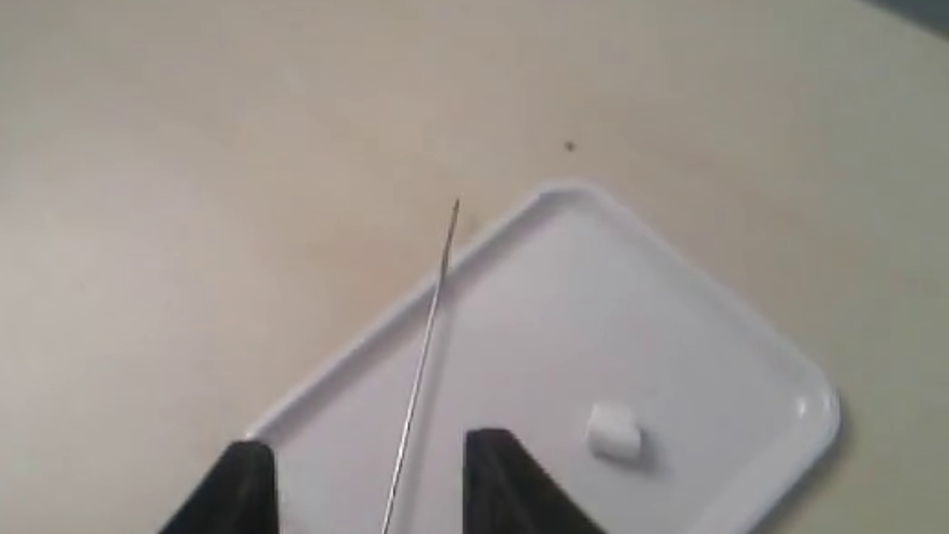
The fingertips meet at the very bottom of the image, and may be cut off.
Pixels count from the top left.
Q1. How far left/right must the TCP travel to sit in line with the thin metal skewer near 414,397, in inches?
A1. Right: 1.2 inches

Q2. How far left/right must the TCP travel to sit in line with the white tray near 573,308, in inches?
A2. Right: 4.6 inches

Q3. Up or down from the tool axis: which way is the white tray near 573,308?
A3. Down

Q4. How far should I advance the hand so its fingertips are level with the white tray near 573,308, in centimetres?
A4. 34.7 centimetres

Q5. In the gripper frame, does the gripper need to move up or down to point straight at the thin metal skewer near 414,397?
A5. Down

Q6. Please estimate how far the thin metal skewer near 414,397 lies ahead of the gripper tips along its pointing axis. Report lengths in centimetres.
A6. 31.2 centimetres

